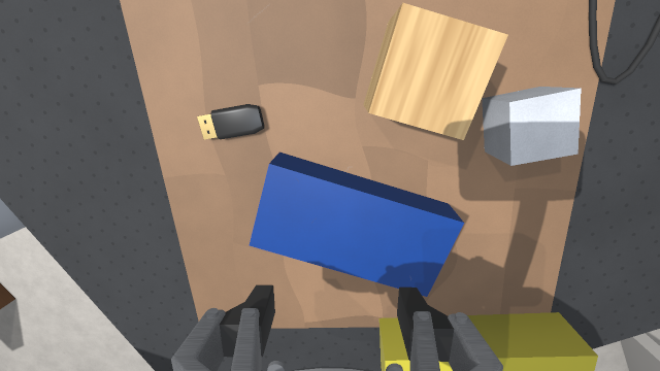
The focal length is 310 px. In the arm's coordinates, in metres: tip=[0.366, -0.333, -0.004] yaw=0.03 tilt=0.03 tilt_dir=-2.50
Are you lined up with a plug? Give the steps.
Plug: pixel (231, 122)
Where the gripper would land: (337, 256)
Gap right in the picture ≈ -0.064 m
Gap up in the picture ≈ 0.076 m
Picture right, in the arm's axes = (cos(yaw), sin(yaw)) = (cos(0.03), sin(0.03)) = (1.000, 0.030)
Picture up, in the arm's axes = (-sin(yaw), cos(yaw)) = (-0.030, 1.000)
Move = gap right * picture right + gap up * picture up = -0.064 * (1.000, 0.030) + 0.076 * (-0.030, 1.000) = (-0.066, 0.074) m
Target = tip + move = (0.366, -0.333) + (-0.066, 0.074) = (0.300, -0.259) m
Distance to move = sqrt((-0.066)^2 + 0.074^2) = 0.099 m
Lined up (within 0.02 m)? 0.099 >= 0.02, so no
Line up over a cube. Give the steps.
Cube: pixel (432, 70)
Where the gripper would land: (337, 256)
Gap right in the picture ≈ 0.040 m
Gap up in the picture ≈ 0.104 m
Picture right, in the arm's axes = (cos(yaw), sin(yaw)) = (cos(0.03), sin(0.03)) = (1.000, 0.030)
Picture up, in the arm's axes = (-sin(yaw), cos(yaw)) = (-0.030, 1.000)
Move = gap right * picture right + gap up * picture up = 0.040 * (1.000, 0.030) + 0.104 * (-0.030, 1.000) = (0.037, 0.105) m
Target = tip + move = (0.366, -0.333) + (0.037, 0.105) = (0.403, -0.228) m
Distance to move = sqrt(0.037^2 + 0.105^2) = 0.111 m
Already lined up (within 0.02 m)? 0.111 >= 0.02, so no
